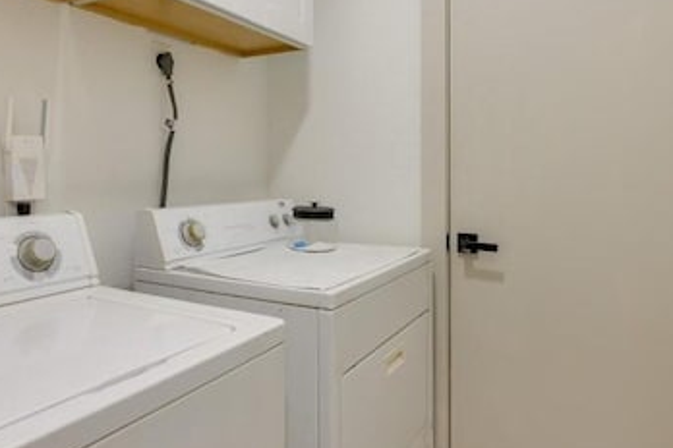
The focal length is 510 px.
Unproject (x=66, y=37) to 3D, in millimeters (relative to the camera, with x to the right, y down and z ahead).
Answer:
(-742, -515, 1336)

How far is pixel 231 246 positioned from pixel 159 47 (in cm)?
69

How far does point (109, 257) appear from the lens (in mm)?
1492

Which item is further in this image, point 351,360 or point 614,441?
point 614,441

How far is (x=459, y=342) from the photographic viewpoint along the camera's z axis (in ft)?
6.24

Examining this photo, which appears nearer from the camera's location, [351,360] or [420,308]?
[351,360]

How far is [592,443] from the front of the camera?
1.75 metres

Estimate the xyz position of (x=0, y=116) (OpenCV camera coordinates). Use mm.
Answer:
(-820, -264, 1199)

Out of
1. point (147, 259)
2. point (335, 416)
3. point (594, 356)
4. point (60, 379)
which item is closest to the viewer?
point (60, 379)

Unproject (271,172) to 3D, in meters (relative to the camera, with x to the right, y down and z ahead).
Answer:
(-0.28, -0.23, 2.20)

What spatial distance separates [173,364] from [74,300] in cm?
48

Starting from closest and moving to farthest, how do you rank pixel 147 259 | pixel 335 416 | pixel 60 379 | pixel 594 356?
pixel 60 379, pixel 335 416, pixel 147 259, pixel 594 356

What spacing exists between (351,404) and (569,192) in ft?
3.23

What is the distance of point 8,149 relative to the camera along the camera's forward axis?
1190 millimetres

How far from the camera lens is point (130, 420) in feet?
2.19

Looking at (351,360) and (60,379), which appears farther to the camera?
(351,360)

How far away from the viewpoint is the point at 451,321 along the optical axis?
6.23 ft

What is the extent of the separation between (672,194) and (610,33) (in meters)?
0.52

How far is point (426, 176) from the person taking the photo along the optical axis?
1.88 meters

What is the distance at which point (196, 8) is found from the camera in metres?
1.39

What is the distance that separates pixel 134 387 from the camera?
683mm

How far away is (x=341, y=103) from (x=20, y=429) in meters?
1.66

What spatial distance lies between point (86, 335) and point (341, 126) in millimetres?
1361
